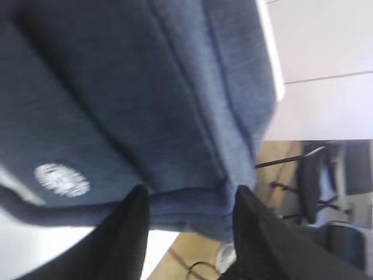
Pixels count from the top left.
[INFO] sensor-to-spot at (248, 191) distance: 11.0 cm
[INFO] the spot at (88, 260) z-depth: 6.8 cm
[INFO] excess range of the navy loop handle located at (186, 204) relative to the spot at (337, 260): 5.9 cm
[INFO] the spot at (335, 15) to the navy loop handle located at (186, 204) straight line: 65.9 cm
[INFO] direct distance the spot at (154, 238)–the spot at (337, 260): 35.1 cm
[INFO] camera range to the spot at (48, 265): 6.6 cm
